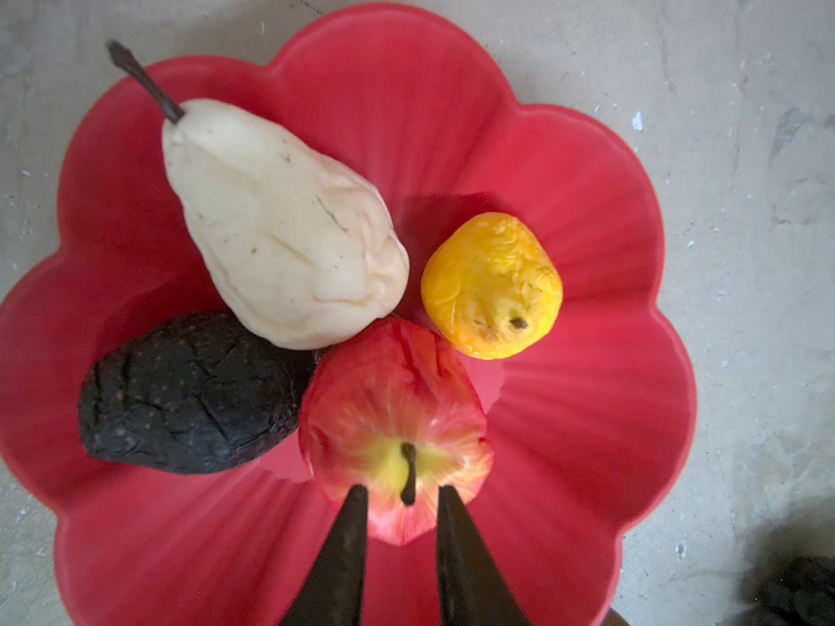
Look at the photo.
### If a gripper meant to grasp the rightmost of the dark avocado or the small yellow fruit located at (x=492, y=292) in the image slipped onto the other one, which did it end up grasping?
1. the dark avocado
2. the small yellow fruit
1. the dark avocado

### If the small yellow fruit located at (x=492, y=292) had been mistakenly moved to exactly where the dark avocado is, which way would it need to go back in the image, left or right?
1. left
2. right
2. right

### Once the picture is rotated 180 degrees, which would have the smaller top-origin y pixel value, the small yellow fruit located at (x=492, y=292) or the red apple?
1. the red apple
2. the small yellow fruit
1. the red apple

